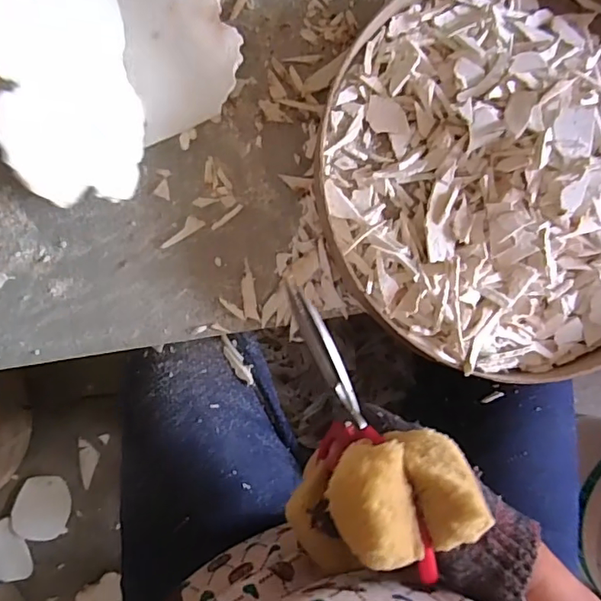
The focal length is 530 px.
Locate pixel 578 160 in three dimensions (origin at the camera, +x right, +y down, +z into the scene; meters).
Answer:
(0.202, -0.101, 0.386)

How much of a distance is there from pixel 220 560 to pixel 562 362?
0.31 m

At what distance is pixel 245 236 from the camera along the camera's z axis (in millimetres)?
422

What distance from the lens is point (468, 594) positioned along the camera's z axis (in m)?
0.28

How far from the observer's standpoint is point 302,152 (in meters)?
0.42

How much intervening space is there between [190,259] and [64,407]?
0.65 m

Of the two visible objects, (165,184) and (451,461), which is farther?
(165,184)

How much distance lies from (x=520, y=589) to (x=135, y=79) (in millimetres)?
424

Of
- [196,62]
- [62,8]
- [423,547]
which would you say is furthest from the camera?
[196,62]

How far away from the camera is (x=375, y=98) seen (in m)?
0.41

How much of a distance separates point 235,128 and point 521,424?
1.134 ft

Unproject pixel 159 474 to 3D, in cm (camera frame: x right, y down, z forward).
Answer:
(-11.5, 14.3, 42.6)

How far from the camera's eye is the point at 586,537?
2.231ft

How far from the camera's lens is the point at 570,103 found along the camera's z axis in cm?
38.9

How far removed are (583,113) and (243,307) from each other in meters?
0.29

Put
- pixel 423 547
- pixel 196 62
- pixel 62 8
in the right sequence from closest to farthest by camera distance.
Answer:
pixel 423 547 < pixel 62 8 < pixel 196 62

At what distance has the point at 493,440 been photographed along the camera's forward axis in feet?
1.50

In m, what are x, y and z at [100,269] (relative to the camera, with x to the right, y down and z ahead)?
(-0.159, -0.024, 0.419)

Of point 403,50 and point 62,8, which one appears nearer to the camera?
point 62,8

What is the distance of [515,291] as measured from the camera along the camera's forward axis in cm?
38.8

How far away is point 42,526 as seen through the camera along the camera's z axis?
3.073 feet

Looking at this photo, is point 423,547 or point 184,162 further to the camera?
point 184,162

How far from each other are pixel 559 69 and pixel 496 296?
0.18 metres
